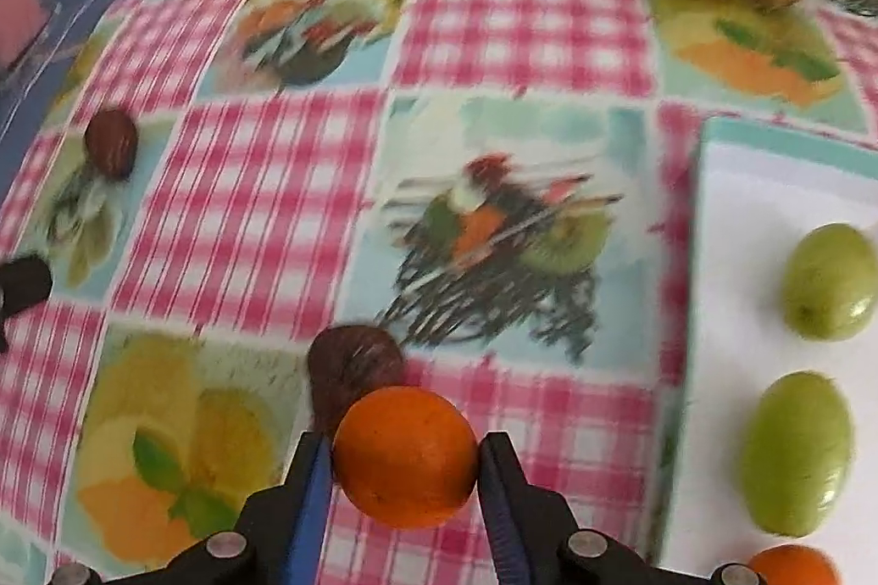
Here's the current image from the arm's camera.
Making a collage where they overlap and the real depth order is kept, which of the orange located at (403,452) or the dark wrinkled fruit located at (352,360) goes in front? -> The orange
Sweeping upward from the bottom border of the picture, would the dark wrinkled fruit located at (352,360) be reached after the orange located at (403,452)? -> Yes
